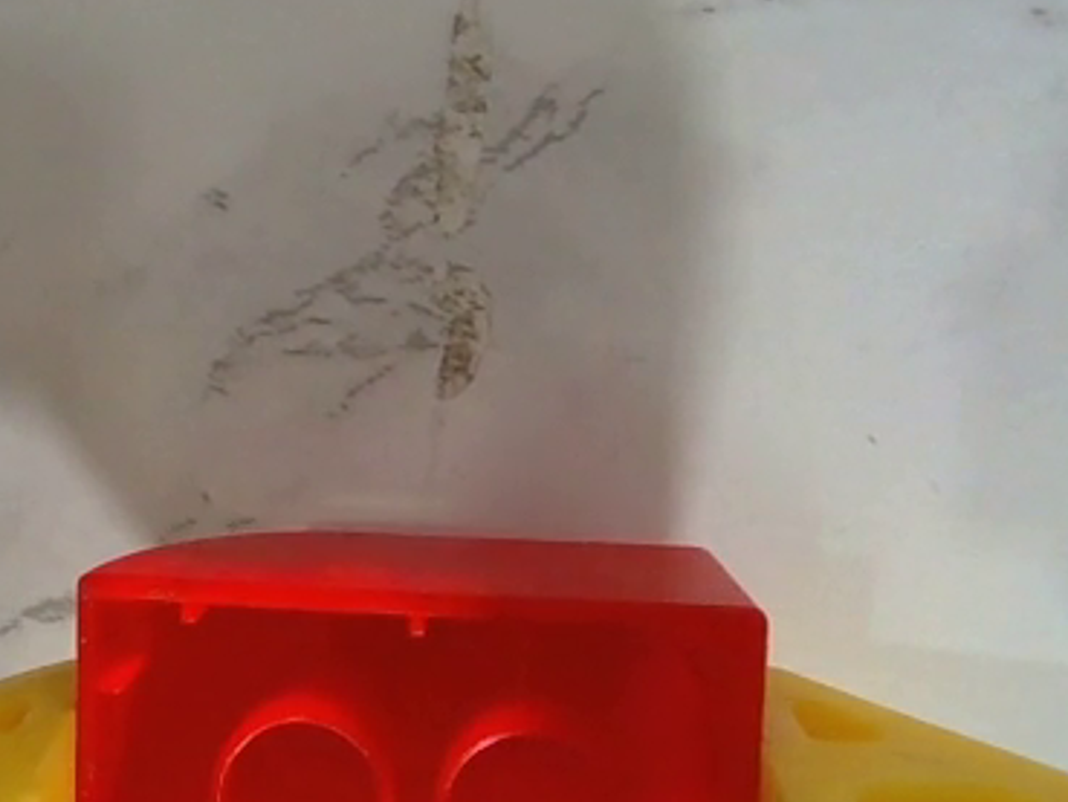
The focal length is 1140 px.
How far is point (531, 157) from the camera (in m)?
0.10
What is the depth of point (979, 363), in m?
0.10
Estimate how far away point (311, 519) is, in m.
0.10
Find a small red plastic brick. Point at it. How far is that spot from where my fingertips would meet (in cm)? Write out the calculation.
Where the fingertips would meet: at (412, 733), depth: about 9.3 cm
Small red plastic brick: at (377, 754), depth: about 7.6 cm
Forward = object depth - fingertip depth = 7.6 - 9.3 = -1.7 cm
Right of the fingertips: about -0.2 cm
Down from the fingertips: about -0.5 cm
Total distance = sqrt(forward^2 + right^2 + down^2) = sqrt((-1.7)^2 + (-0.2)^2 + (-0.5)^2) = 1.8 cm
